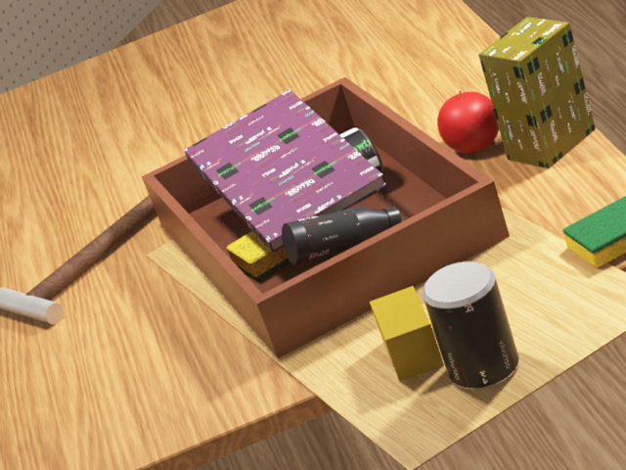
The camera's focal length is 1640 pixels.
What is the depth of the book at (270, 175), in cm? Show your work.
Real span ≈ 16.0 cm
Edges: (226, 202), (339, 135)
Span in pixels = √((339 − 226)² + (202 − 135)²) = 131 px
Depth = focal length × real span ÷ span in pixels = 1640 × 16.0 ÷ 131 = 200.3 cm
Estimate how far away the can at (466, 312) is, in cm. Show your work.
Real span ≈ 12.7 cm
Edges: (451, 264), (491, 386)
Span in pixels = √((491 − 451)² + (386 − 264)²) = 128 px
Depth = focal length × real span ÷ span in pixels = 1640 × 12.7 ÷ 128 = 162.7 cm
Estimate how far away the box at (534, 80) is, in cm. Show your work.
Real span ≈ 17.0 cm
Edges: (519, 23), (557, 161)
Span in pixels = √((557 − 519)² + (161 − 23)²) = 143 px
Depth = focal length × real span ÷ span in pixels = 1640 × 17.0 ÷ 143 = 195.0 cm
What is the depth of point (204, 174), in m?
2.00
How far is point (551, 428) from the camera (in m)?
3.00
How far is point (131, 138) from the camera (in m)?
2.38
